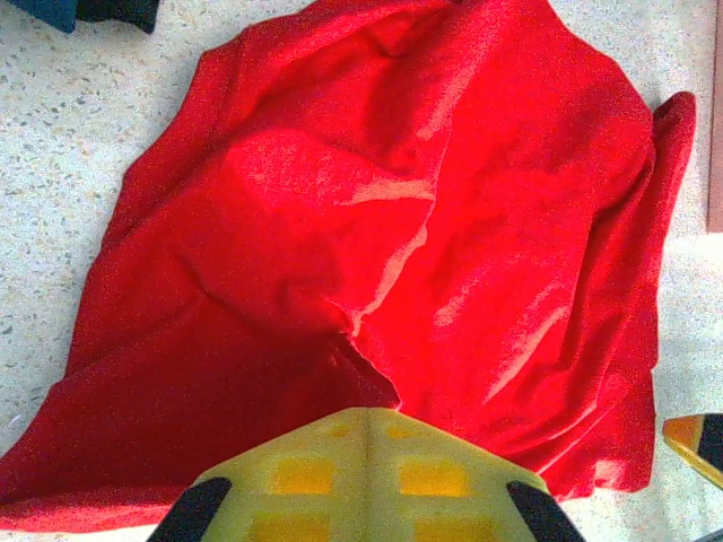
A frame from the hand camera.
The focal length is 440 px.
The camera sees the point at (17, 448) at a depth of 18.1 cm.
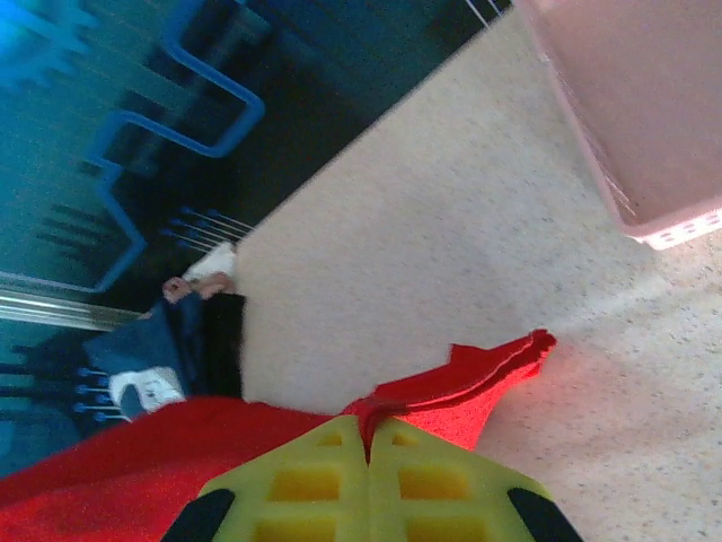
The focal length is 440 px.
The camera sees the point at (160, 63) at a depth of 51.5 cm.
